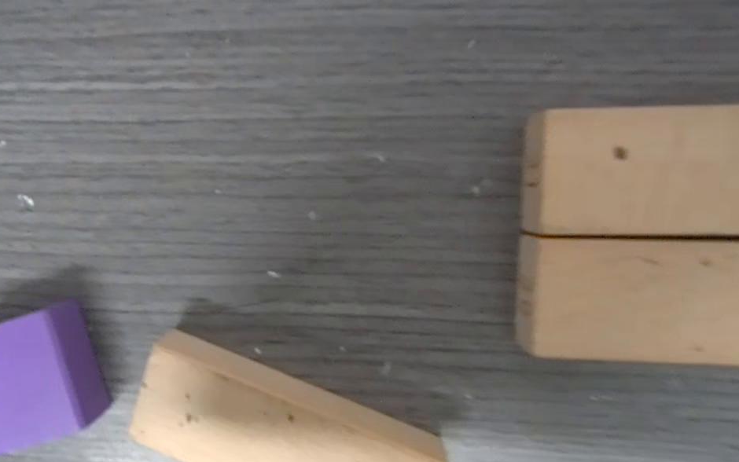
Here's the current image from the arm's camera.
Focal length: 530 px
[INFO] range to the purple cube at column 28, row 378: 11.9 centimeters
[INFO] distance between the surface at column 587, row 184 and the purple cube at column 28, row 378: 13.5 centimeters
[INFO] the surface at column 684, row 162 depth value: 11.7 centimeters
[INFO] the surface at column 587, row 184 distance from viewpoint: 11.7 centimeters
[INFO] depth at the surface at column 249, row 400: 12.2 centimeters
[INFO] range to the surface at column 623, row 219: 11.8 centimeters
